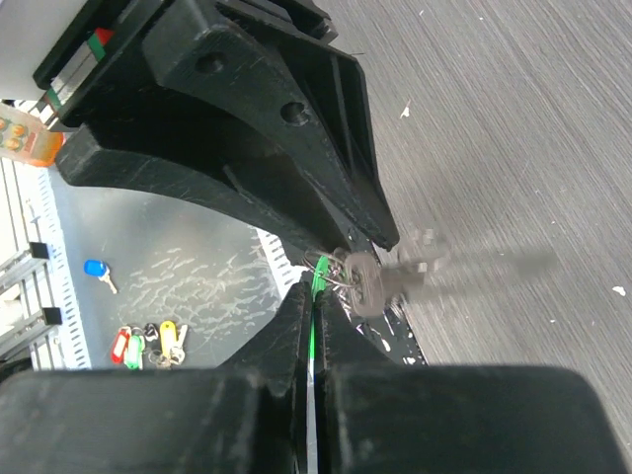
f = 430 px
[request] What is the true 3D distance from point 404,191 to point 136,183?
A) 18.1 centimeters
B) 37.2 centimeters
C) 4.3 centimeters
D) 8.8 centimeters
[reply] B
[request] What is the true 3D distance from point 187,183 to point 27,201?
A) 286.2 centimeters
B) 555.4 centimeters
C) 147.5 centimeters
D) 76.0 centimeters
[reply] D
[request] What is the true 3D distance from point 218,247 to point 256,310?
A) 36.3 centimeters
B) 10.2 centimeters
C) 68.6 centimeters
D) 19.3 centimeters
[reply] B
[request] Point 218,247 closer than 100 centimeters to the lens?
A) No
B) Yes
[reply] B
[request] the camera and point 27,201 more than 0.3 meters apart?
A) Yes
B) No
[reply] A
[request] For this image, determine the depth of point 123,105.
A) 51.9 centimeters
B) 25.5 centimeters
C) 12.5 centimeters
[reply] C
